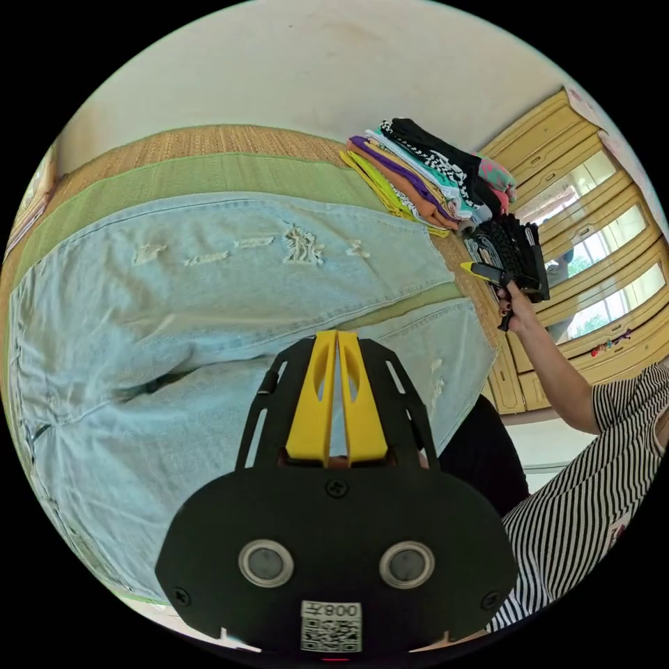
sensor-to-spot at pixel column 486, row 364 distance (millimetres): 507
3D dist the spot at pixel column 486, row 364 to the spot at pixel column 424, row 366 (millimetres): 307
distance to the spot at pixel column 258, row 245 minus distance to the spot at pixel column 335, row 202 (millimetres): -135
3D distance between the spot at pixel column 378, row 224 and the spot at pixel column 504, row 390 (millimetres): 1782
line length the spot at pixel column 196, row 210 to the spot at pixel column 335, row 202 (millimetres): 327
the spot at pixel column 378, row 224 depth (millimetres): 481
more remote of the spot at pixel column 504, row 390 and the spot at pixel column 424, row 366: spot at pixel column 504, row 390
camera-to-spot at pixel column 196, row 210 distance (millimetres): 255
